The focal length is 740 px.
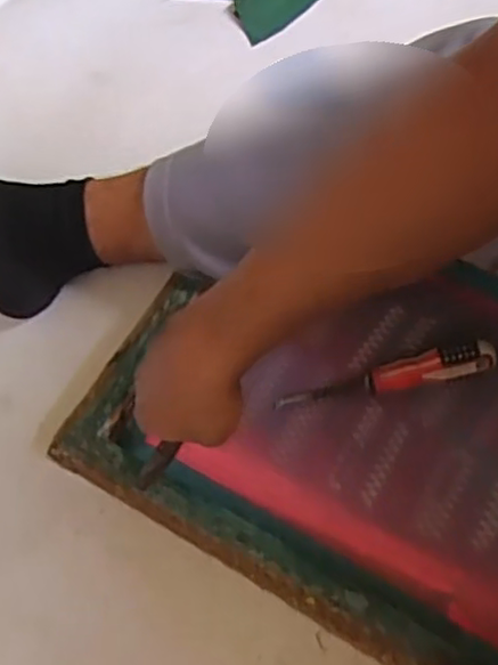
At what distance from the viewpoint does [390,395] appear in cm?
60.9

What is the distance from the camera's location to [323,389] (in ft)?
2.040

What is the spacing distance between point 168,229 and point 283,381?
0.520 feet

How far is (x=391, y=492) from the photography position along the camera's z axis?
0.578 meters

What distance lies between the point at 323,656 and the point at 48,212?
442 millimetres

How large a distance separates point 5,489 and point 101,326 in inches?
6.09

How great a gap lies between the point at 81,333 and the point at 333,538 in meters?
0.286

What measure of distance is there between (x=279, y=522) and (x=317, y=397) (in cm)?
10.7

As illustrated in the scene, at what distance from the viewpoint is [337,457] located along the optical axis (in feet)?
1.958

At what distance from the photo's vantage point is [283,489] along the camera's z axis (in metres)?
0.590

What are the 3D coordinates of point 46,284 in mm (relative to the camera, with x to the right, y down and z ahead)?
(-183, -47, 691)

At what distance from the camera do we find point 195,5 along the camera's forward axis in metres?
0.851

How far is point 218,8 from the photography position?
2.769 feet

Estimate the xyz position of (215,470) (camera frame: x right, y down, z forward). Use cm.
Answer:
(-2.4, 10.8, 60.2)

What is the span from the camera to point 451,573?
1.775 feet

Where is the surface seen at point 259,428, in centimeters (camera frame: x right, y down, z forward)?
(1.1, 7.6, 61.3)

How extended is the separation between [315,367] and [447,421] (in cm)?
11.8

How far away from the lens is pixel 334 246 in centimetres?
38.7
